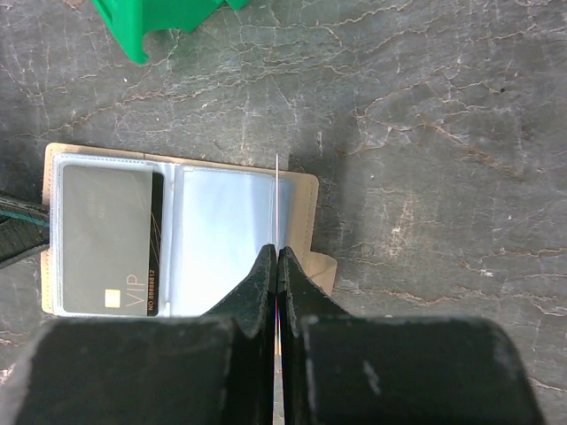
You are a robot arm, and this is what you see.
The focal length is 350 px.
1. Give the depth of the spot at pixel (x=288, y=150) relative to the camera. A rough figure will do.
approximately 0.18 metres
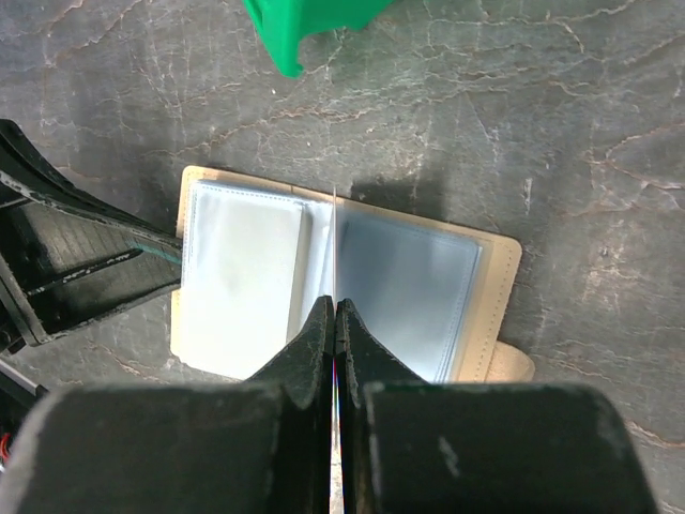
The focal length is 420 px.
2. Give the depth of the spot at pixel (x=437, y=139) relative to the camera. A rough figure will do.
approximately 0.16 metres
